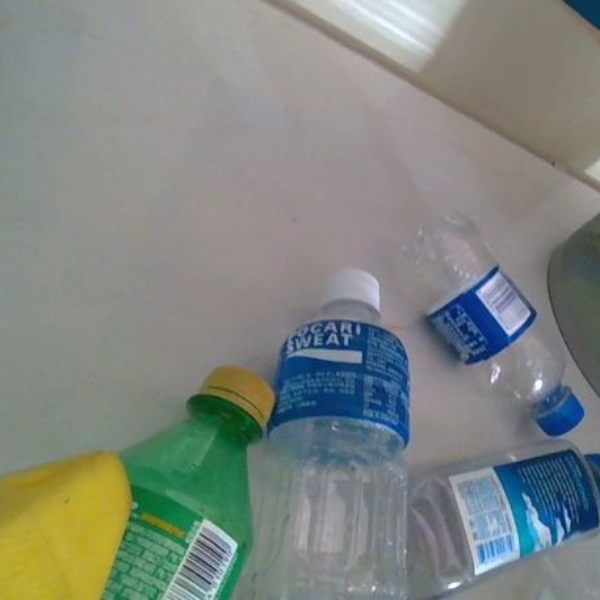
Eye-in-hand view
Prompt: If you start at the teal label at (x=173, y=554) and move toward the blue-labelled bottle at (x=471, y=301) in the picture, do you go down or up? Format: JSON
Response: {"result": "up"}

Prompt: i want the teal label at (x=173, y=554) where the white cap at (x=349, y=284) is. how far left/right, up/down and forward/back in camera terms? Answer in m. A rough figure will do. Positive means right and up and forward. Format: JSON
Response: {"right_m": 0.04, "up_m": 0.08, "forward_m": 0.12}

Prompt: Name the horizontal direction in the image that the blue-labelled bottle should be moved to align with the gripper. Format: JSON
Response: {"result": "left"}

